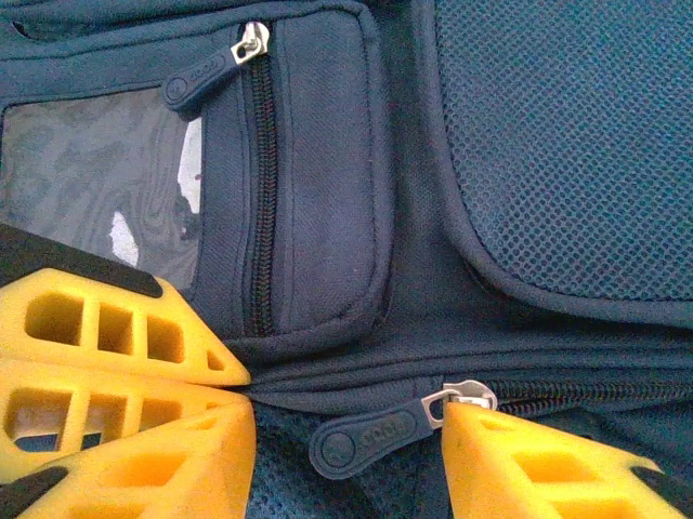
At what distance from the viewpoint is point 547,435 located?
74 mm

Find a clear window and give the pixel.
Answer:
(99,162)

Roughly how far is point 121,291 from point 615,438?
0.445 ft

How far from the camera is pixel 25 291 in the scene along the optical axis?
7.8 cm

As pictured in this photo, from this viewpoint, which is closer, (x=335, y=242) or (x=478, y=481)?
(x=478, y=481)

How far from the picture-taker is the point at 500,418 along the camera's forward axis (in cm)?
8.1

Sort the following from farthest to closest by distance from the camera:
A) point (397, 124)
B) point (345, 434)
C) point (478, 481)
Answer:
1. point (397, 124)
2. point (345, 434)
3. point (478, 481)

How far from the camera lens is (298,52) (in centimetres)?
14.1

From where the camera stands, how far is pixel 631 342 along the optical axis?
0.370 feet

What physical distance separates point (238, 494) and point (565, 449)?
59mm

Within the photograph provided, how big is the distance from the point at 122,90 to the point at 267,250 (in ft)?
0.318

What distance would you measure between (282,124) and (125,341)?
0.082 m

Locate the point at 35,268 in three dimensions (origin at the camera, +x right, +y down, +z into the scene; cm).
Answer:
(-6.0, 0.1, 8.1)

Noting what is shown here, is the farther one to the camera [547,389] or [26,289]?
[547,389]

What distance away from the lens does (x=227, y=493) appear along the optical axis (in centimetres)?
7.4

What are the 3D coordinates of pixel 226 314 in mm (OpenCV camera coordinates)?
(-37, 15, 130)

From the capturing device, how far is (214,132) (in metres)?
0.148

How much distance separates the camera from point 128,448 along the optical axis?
0.229 ft
